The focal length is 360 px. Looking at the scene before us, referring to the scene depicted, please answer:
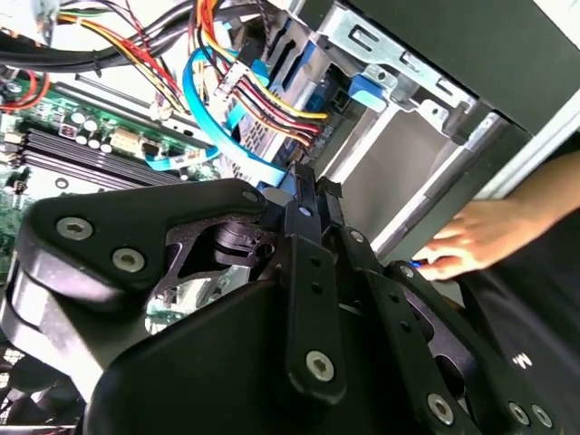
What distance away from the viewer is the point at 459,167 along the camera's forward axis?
0.18 metres

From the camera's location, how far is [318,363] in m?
0.07

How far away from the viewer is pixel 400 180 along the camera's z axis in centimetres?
23.2

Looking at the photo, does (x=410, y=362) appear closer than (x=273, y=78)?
Yes

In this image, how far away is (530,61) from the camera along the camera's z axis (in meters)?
0.15

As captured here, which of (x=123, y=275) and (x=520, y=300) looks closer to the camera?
(x=123, y=275)

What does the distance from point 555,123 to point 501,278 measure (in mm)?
340

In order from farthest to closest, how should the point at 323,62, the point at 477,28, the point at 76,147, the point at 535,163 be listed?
the point at 535,163 → the point at 76,147 → the point at 323,62 → the point at 477,28

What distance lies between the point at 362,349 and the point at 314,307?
17 mm

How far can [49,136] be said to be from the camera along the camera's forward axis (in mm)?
280

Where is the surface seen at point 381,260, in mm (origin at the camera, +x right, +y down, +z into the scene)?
(56, 27, 215)

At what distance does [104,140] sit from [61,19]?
10.3cm

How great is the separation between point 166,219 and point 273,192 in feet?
0.20

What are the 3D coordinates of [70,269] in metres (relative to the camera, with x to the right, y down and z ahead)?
(-0.039, 0.010, 0.063)

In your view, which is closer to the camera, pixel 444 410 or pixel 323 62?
pixel 444 410

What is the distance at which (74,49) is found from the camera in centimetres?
25.7

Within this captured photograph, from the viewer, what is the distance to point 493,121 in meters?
0.17

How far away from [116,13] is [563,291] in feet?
2.31

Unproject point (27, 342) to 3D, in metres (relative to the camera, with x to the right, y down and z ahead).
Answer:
(-0.056, 0.027, 0.077)

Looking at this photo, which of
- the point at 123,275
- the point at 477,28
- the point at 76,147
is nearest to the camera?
the point at 123,275

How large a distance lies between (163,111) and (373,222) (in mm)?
186

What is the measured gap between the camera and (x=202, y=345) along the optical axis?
6.5 cm

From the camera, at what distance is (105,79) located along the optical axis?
0.911ft
